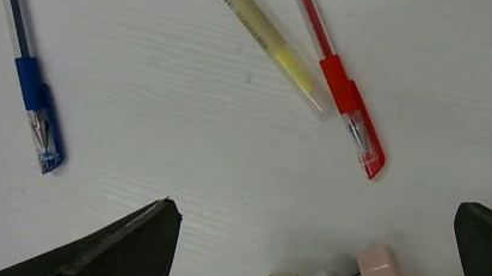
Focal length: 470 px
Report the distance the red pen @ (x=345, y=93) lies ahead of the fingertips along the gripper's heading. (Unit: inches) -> Still 3.6 inches.
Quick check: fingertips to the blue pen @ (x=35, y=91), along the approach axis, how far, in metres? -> 0.107 metres forward.
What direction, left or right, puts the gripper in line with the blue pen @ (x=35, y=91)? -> Left, as far as I can tell.
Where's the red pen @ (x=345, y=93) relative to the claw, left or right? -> Going by the photo, right.
